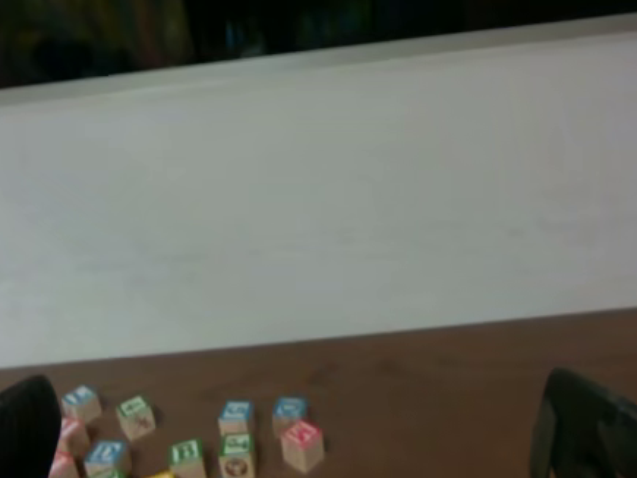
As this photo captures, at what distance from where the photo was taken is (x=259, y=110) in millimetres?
567

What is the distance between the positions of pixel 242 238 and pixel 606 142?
46.6 cm

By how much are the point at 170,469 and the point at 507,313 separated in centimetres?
47.4

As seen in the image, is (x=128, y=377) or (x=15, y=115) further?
(x=128, y=377)

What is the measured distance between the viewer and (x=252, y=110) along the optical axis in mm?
567

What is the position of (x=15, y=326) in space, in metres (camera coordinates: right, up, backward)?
(-0.428, -0.123, -0.642)

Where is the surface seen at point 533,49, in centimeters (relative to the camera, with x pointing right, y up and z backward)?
(24.6, 21.7, -55.7)

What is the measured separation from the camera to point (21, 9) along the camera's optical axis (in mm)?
705

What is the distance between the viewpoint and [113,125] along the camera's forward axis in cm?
56.5

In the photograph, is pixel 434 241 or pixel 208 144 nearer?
pixel 208 144

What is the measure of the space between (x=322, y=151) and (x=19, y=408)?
0.530 metres

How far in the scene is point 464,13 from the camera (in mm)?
726

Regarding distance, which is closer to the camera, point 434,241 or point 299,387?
point 299,387

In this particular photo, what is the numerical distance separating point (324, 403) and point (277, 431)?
0.231 feet

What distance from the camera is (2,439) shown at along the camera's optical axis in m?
0.070

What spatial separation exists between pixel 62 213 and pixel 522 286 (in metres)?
0.617

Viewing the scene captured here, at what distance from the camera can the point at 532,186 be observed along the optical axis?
2.005 feet

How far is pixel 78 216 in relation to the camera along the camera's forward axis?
59.8cm

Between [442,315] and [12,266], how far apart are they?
23.27 inches

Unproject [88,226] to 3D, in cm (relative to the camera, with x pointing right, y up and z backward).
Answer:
(-30.0, 1.6, -60.3)

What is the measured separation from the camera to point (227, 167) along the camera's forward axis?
58.8 cm
